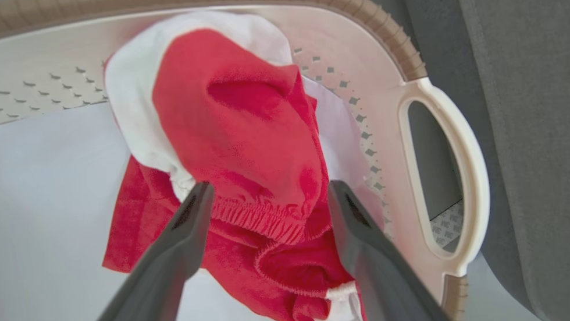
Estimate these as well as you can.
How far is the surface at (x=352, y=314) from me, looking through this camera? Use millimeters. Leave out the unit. 166
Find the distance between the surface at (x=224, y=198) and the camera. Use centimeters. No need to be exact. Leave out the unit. 14
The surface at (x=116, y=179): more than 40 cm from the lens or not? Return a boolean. False
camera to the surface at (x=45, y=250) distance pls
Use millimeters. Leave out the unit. 171
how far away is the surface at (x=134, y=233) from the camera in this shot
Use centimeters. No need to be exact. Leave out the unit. 19
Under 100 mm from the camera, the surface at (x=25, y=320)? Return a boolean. False
